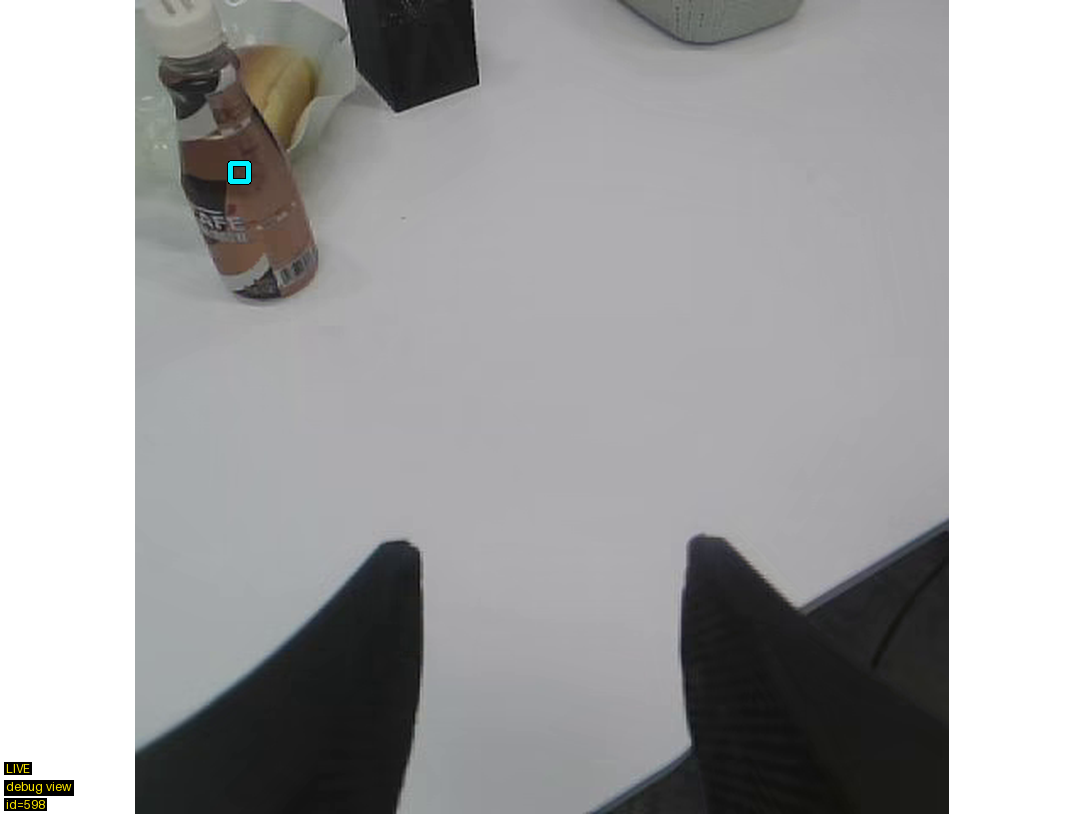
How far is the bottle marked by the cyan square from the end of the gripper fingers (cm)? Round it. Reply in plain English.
Around 37cm to the bottle marked by the cyan square.
